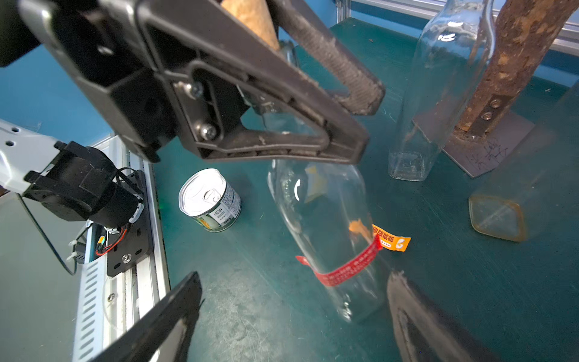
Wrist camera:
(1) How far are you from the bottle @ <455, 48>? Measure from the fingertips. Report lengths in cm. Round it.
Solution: 23
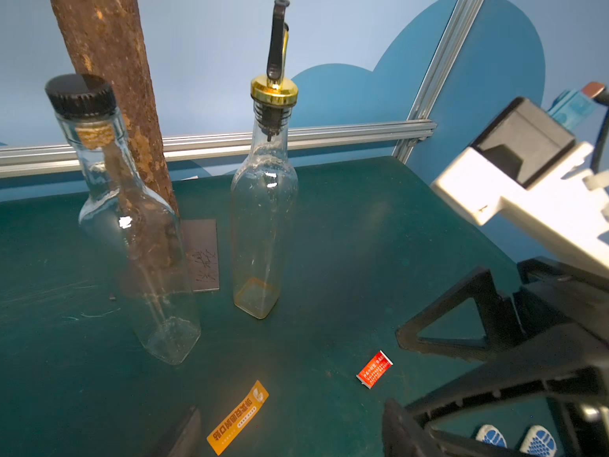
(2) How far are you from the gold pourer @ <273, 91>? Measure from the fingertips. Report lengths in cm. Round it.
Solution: 18
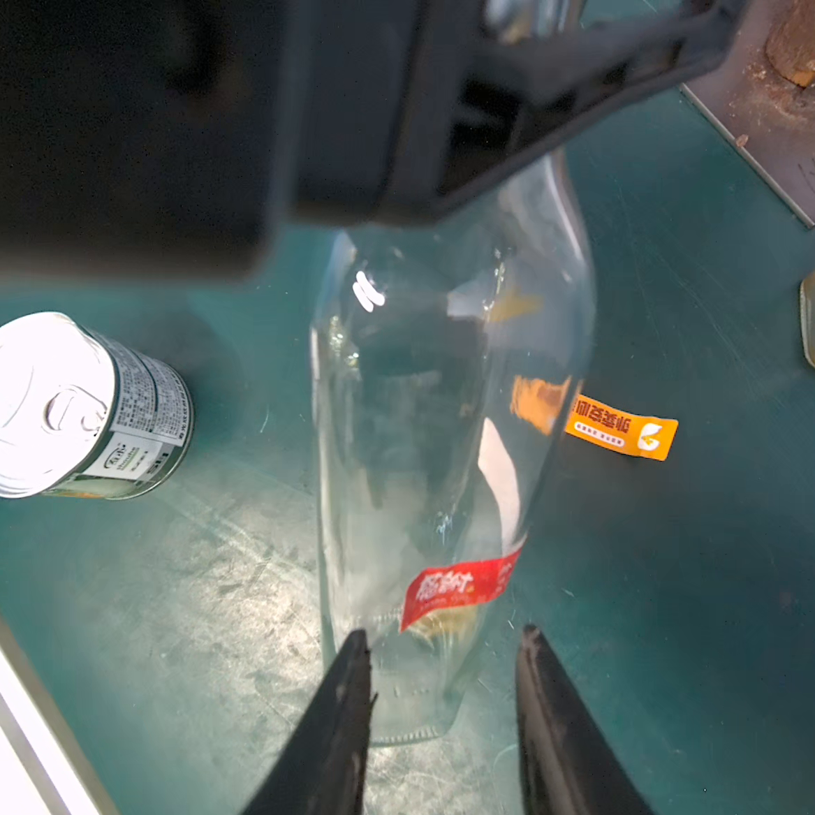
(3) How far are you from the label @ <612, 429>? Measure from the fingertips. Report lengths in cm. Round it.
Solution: 19
